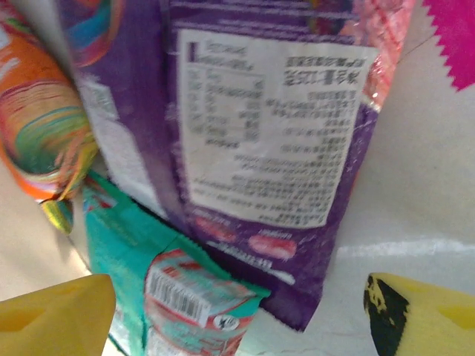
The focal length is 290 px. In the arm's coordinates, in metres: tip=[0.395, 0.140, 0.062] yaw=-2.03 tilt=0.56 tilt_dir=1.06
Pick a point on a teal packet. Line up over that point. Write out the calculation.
Teal packet: at (182, 307)
Spot straight below the gripper: (270, 249)
Gap right in the picture ≈ -0.041 m
Gap up in the picture ≈ -0.046 m
Picture right, in the arm's axes = (cos(yaw), sin(yaw)) = (cos(-2.03), sin(-2.03)) = (-0.443, -0.896)
Picture up, in the arm's axes = (-sin(yaw), cos(yaw)) = (0.896, -0.443)
Move = gap right × picture right + gap up × picture up = -0.041 × (-0.443, -0.896) + (-0.046) × (0.896, -0.443) = (-0.023, 0.057) m
Goal = tip + move = (0.395, 0.140) + (-0.023, 0.057) = (0.372, 0.197) m
Length of the move = √((-0.023)² + 0.057²) = 0.061 m
Lined up before the move (within 0.02 m)? 0.061 ≥ 0.02, so no
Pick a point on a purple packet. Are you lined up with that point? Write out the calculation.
Purple packet: at (271, 115)
Spot straight below the gripper: (270, 249)
Gap right in the picture ≈ 0.005 m
Gap up in the picture ≈ 0.054 m
Picture right, in the arm's axes = (cos(yaw), sin(yaw)) = (cos(-2.03), sin(-2.03)) = (-0.443, -0.896)
Picture up, in the arm's axes = (-sin(yaw), cos(yaw)) = (0.896, -0.443)
Move = gap right × picture right + gap up × picture up = 0.005 × (-0.443, -0.896) + 0.054 × (0.896, -0.443) = (0.046, -0.028) m
Goal = tip + move = (0.395, 0.140) + (0.046, -0.028) = (0.441, 0.112) m
Length of the move = √(0.046² + (-0.028)²) = 0.054 m
Lined up (within 0.02 m)? 0.054 ≥ 0.02, so no
